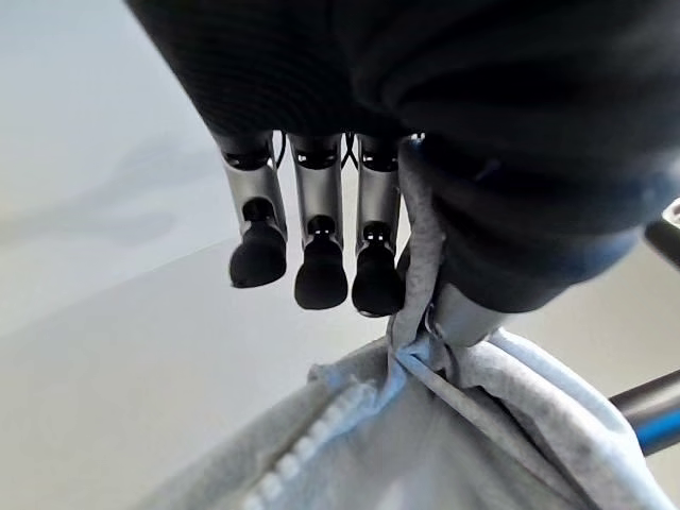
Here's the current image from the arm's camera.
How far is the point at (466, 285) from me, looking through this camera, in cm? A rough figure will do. 9cm
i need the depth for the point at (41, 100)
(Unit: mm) 339mm
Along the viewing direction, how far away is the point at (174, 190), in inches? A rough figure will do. 18in
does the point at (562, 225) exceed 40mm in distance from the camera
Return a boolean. True
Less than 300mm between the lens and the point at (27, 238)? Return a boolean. False
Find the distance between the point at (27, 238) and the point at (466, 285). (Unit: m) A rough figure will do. 0.52m
